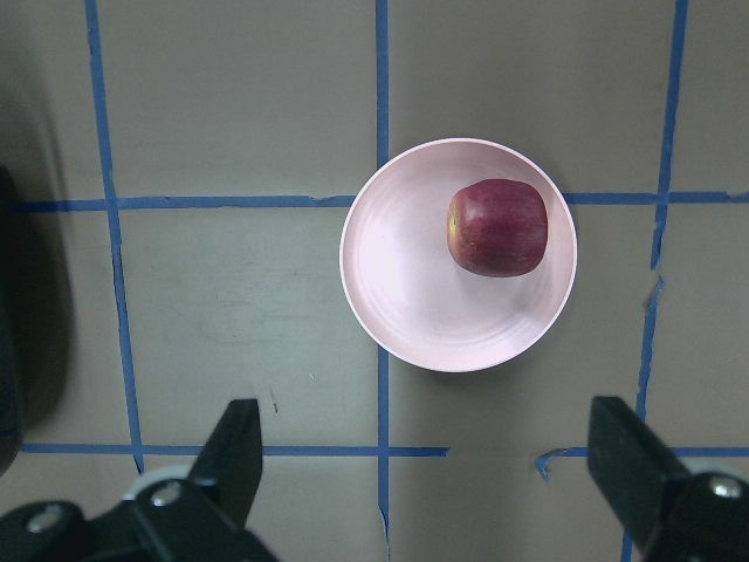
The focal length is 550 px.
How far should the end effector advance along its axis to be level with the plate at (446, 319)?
320 millimetres
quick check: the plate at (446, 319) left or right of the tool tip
right
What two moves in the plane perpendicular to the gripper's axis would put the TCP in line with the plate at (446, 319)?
36 millimetres to the right, then 64 millimetres down
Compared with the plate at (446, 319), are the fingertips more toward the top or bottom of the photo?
bottom
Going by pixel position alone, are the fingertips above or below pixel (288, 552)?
above
